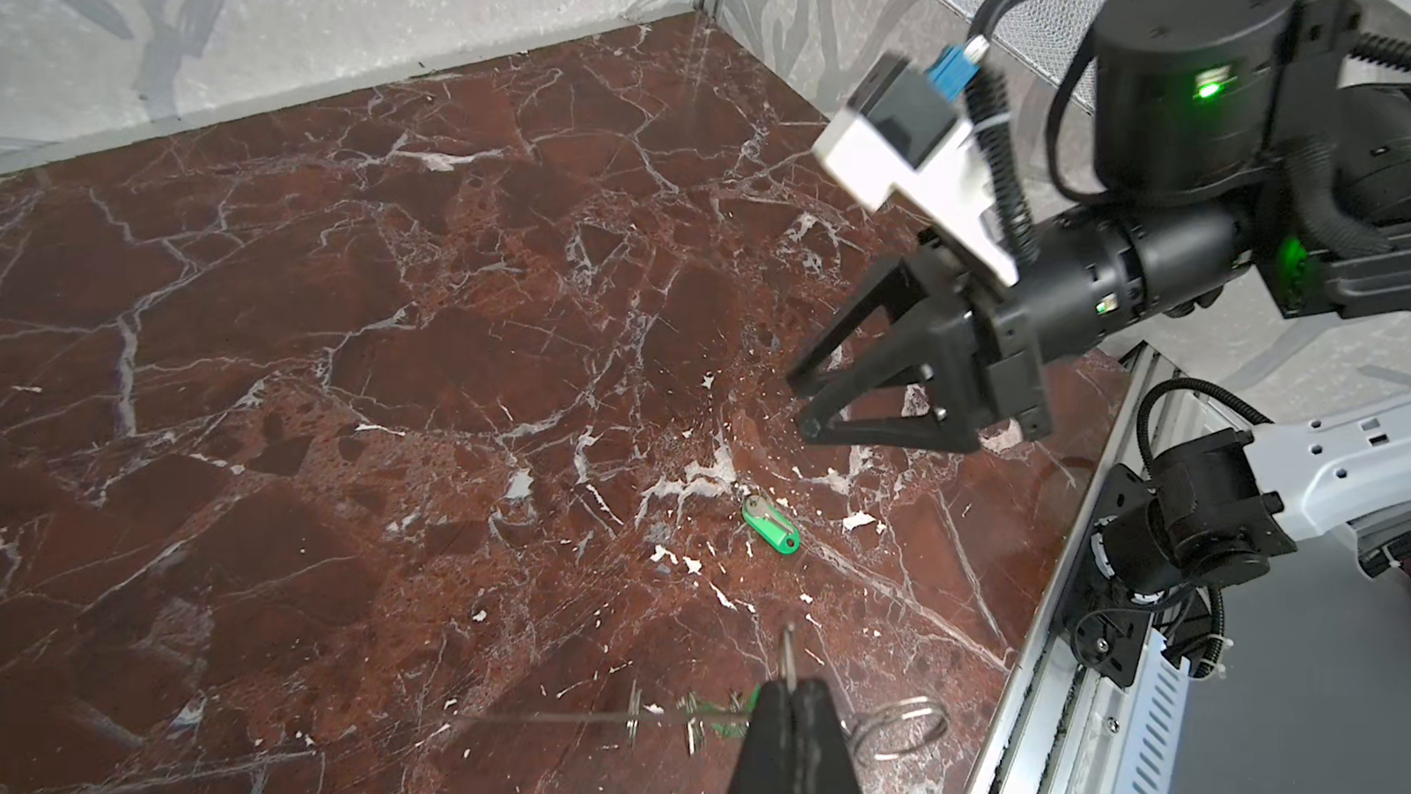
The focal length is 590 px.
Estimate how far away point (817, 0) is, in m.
0.761
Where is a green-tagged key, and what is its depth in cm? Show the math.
Position in the image: (766, 519)
Endpoints: (745, 499), (797, 547)
Apparent span = sqrt((797 - 745)^2 + (547 - 499)^2) = 71 px
True span: about 5.0 cm
Depth = focal length * true span / apparent span = 590 * 5.0 / 71 = 41.5 cm
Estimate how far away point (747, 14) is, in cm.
82.6
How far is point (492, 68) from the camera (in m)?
0.595
